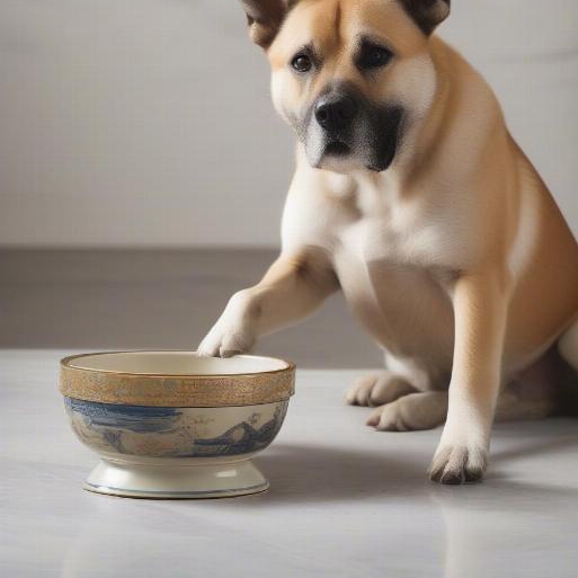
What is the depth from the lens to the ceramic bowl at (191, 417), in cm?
214.0
